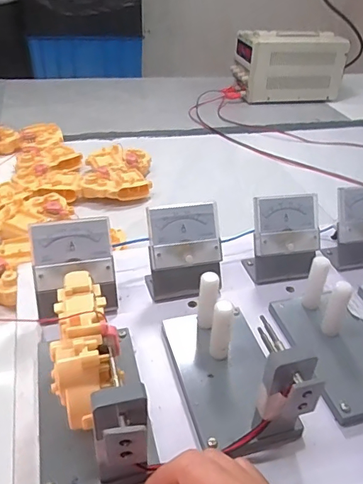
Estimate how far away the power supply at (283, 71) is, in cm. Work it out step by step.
Edges: (231, 66), (344, 69)
Physical span: about 29.7 cm
Apparent span = sqrt((344 - 231)^2 + (69 - 66)^2) = 113 px
Focal length: about 440 px
Distance = focal length * physical span / apparent span = 440 * 29.7 / 113 = 115.6 cm
